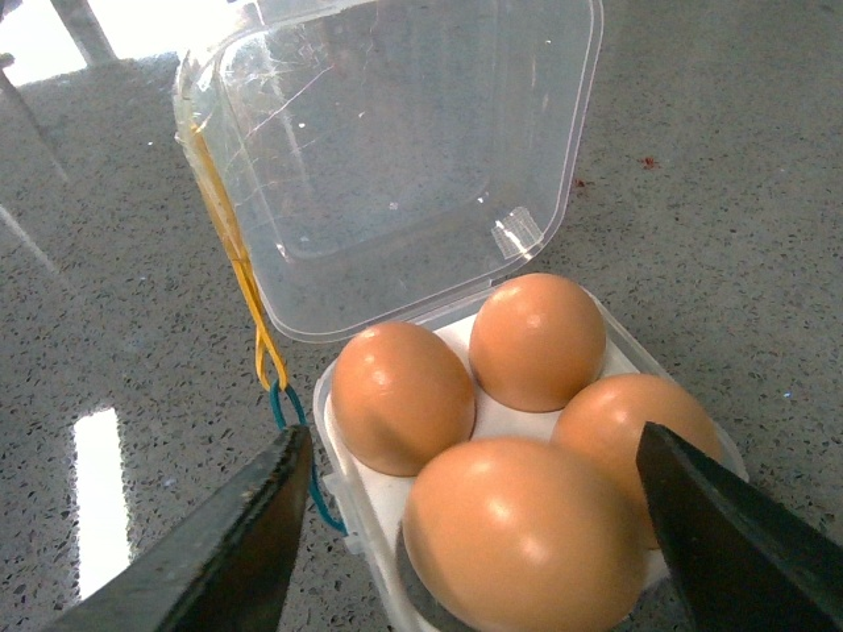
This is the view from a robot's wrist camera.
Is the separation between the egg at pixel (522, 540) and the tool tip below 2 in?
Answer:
yes
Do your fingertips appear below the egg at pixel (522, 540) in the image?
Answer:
no
